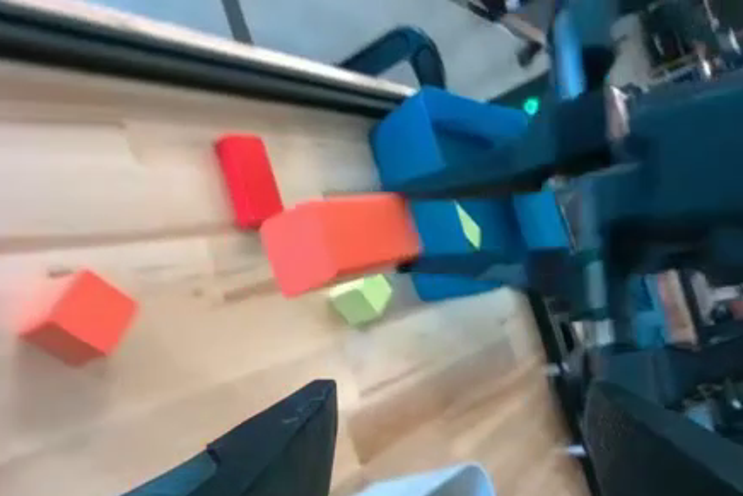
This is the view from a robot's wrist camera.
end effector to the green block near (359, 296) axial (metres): 0.289
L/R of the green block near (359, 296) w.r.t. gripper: left
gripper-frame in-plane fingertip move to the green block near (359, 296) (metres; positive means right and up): [-0.057, -0.072]
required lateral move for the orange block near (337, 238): left
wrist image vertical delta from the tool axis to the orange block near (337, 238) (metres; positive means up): 0.009
